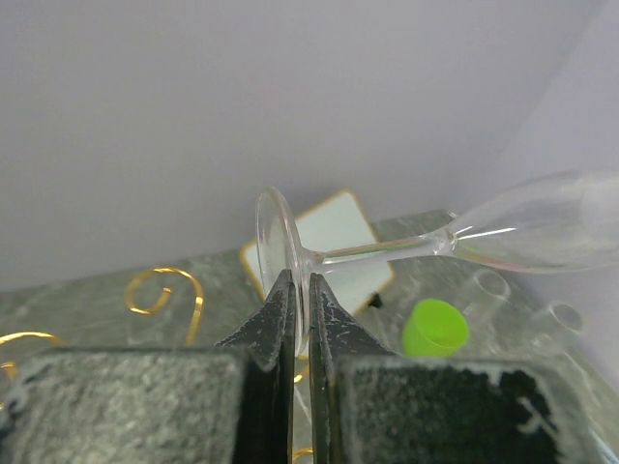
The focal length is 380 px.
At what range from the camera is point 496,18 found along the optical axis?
24.86 inches

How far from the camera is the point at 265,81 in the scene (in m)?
0.55

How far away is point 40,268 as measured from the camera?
2.013 ft

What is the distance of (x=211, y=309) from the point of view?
2.204 feet

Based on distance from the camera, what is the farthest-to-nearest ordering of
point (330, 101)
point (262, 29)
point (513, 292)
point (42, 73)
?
1. point (513, 292)
2. point (330, 101)
3. point (262, 29)
4. point (42, 73)

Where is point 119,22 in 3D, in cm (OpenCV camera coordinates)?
(-21.2, -23.8, 42.1)

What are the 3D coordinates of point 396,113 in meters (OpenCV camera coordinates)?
(0.162, -0.223, 0.696)

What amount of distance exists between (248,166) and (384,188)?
1.116 ft

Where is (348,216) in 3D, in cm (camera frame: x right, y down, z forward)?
(8.0, -3.7, 75.6)

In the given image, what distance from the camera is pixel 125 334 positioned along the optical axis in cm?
60.6

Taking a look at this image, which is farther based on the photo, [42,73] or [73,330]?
[73,330]

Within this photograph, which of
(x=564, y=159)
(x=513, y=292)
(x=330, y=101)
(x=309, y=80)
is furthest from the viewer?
(x=513, y=292)

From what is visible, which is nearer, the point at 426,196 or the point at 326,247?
the point at 326,247

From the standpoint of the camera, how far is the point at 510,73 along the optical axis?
0.74m

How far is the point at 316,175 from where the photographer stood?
0.73 m

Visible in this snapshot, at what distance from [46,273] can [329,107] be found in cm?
54.6

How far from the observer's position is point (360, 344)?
8.3cm

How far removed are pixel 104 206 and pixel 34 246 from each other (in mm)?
126

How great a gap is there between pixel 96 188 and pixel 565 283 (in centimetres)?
94.1

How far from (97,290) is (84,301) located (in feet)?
0.09

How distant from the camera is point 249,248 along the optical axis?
1.979 feet

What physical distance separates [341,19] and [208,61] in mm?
196
